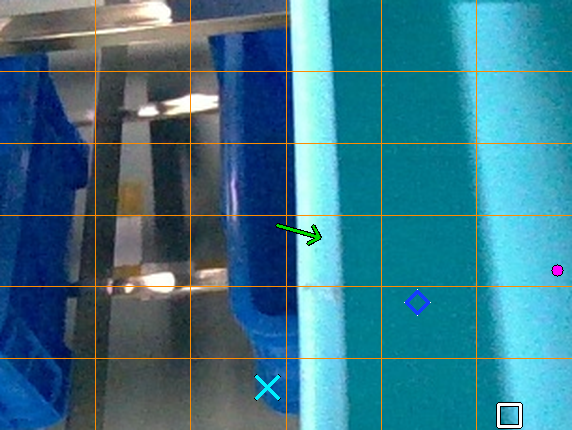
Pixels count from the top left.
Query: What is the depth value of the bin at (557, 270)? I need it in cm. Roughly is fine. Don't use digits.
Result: Seventeen centimetres
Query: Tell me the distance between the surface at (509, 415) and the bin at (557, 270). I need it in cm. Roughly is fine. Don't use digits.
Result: Four centimetres
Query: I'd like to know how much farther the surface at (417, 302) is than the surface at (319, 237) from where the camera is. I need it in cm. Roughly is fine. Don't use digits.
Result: Nine centimetres
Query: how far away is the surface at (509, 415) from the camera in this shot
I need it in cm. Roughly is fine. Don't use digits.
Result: Sixteen centimetres
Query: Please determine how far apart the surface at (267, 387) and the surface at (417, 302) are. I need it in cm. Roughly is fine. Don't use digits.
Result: Forty-two centimetres
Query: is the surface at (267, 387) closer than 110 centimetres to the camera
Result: Yes
